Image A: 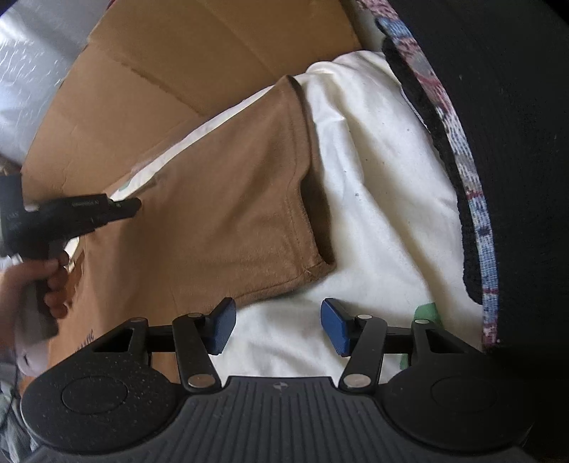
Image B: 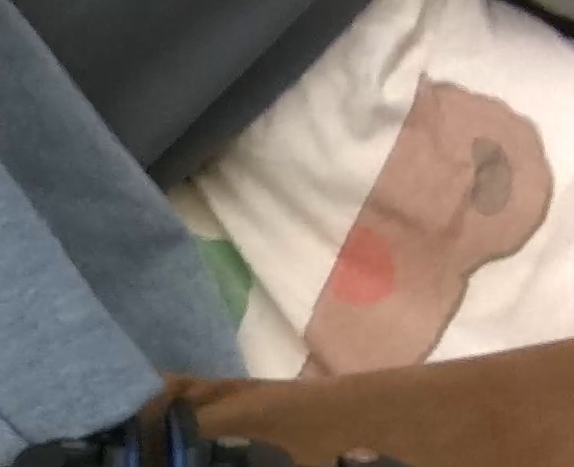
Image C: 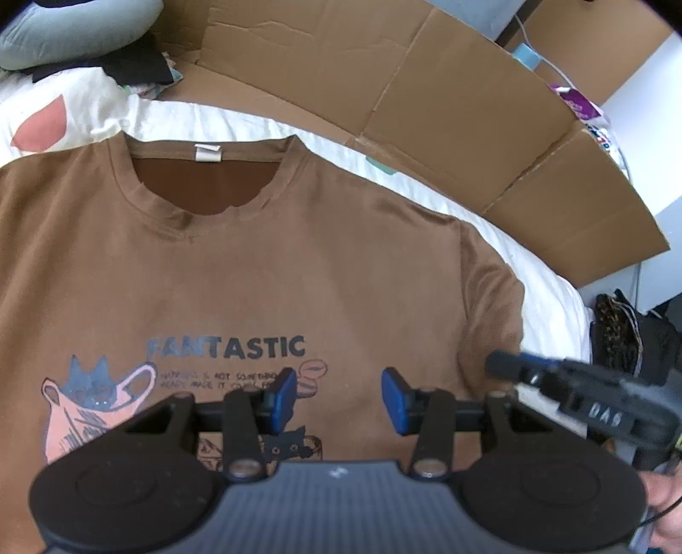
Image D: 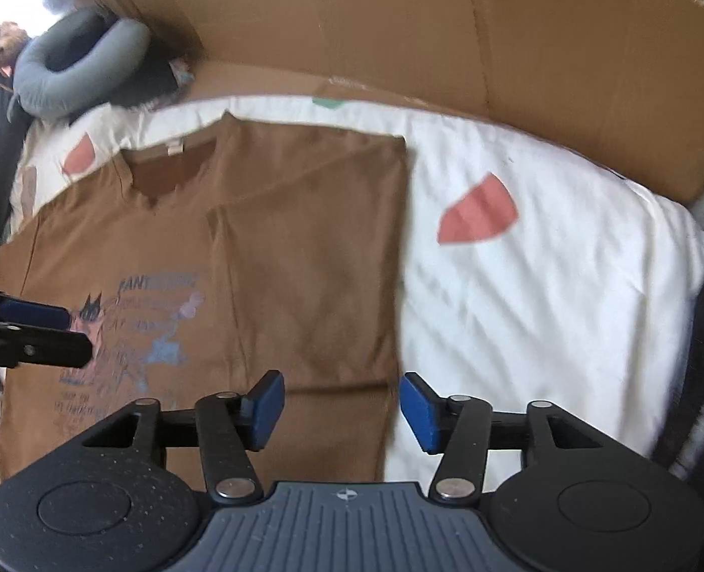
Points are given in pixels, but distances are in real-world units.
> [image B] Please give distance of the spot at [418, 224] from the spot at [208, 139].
About 9.1 centimetres.
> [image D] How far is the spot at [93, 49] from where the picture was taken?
About 43.9 centimetres.
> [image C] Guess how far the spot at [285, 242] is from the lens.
About 24.7 centimetres.
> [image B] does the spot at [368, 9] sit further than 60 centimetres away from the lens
No.
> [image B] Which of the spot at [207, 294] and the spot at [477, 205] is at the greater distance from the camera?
The spot at [477, 205].
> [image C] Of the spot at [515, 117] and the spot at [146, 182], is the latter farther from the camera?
No.
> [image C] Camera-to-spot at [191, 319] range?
About 19.6 centimetres.
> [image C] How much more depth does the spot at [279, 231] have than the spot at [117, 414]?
About 9.6 centimetres.
